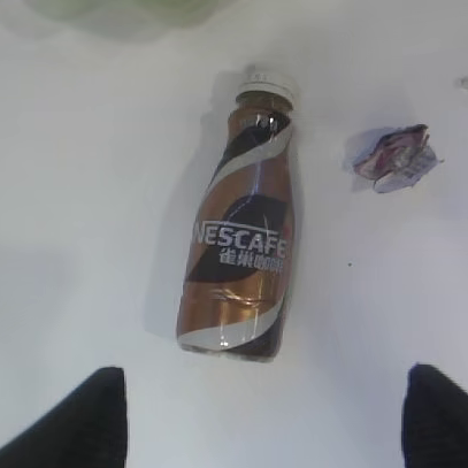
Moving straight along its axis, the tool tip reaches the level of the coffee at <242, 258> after 17cm.
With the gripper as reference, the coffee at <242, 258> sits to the left.
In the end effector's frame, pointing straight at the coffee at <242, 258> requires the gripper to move down.
